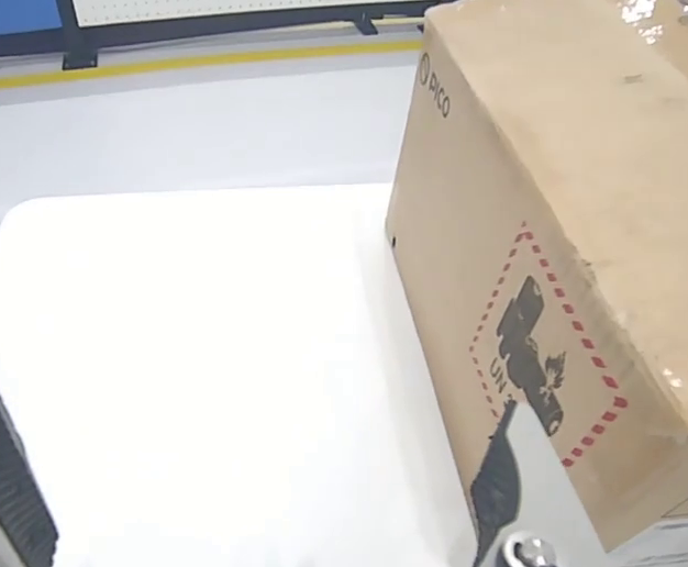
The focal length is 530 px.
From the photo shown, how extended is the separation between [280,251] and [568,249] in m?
0.263

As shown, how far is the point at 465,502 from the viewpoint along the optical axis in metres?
0.304

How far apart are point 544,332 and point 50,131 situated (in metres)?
1.882

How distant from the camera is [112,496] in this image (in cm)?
27.5

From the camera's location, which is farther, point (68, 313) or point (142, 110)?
point (142, 110)

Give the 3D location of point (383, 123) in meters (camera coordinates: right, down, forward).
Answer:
(0.117, -0.516, 1.884)

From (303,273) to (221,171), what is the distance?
1.283 m

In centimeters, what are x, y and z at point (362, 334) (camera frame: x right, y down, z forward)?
(1.3, 3.7, 38.9)

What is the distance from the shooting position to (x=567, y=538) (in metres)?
0.087

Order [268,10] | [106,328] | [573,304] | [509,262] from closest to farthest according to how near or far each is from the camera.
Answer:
1. [573,304]
2. [509,262]
3. [106,328]
4. [268,10]

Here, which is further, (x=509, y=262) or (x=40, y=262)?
(x=40, y=262)

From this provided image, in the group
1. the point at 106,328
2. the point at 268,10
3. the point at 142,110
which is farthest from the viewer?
the point at 268,10

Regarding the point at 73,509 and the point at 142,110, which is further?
the point at 142,110

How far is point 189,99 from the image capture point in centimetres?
191.4

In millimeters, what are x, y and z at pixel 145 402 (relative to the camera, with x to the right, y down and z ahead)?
(-129, 76, 324)

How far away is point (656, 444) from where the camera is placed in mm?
176

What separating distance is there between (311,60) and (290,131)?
1.644 feet

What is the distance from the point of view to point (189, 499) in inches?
11.07

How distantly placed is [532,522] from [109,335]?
33.7 centimetres

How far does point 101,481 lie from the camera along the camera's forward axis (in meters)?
0.280

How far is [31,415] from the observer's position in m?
0.304

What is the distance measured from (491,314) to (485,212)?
1.99 inches

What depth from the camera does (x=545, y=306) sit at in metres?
0.233
